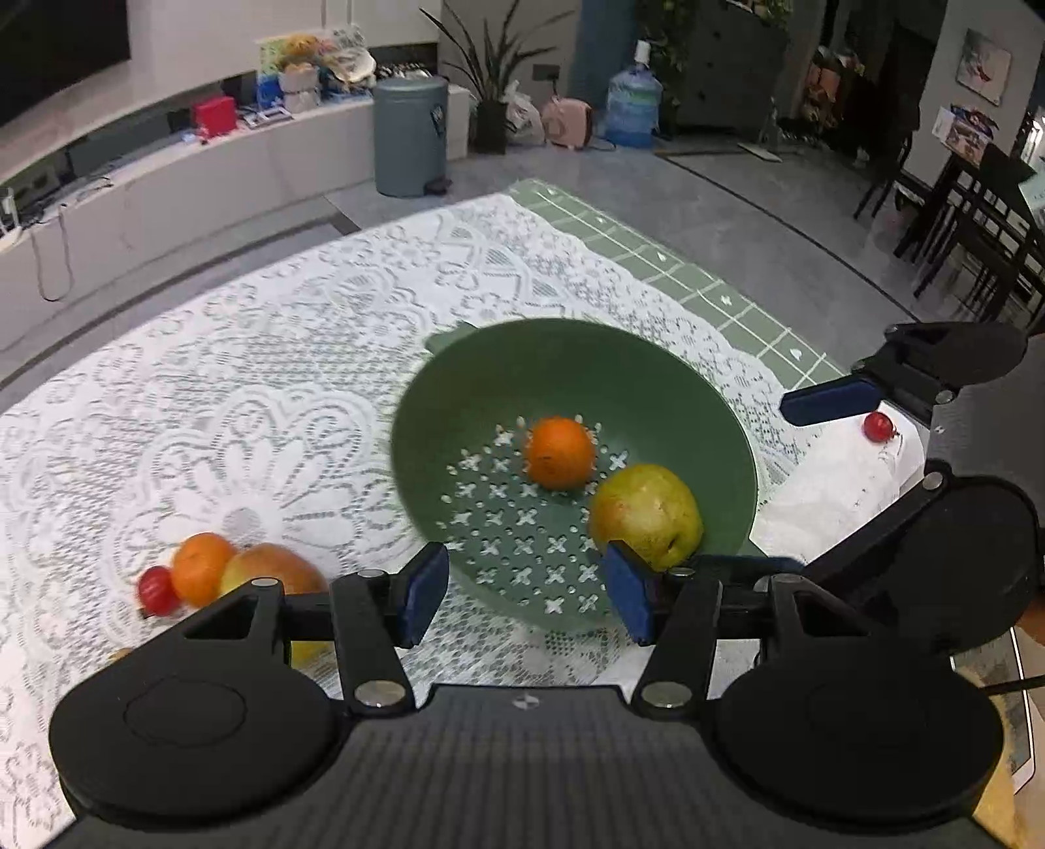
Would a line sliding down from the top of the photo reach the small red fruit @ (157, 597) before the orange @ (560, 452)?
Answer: no
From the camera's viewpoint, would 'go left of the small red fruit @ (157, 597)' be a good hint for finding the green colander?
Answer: no
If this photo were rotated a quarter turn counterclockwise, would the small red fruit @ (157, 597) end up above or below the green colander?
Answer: below
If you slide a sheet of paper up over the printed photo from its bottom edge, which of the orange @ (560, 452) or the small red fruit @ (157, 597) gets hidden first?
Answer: the small red fruit
